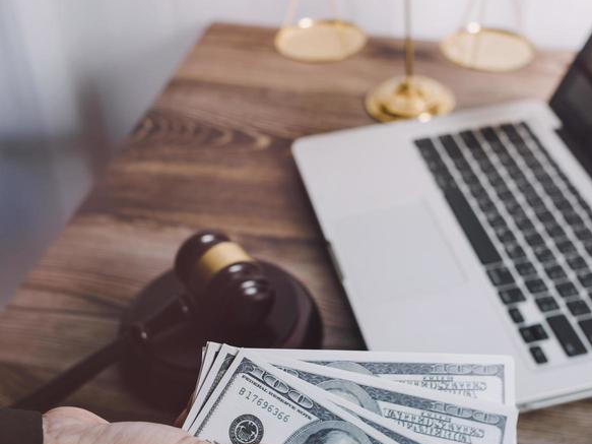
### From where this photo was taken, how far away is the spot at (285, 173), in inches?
~37.7in

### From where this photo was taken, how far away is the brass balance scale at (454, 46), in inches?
~42.4in

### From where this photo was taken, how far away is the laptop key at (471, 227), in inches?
~33.3in

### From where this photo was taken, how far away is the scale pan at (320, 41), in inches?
~43.6in

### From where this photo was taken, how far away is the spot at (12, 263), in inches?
~55.7in

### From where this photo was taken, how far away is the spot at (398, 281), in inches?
~31.7in

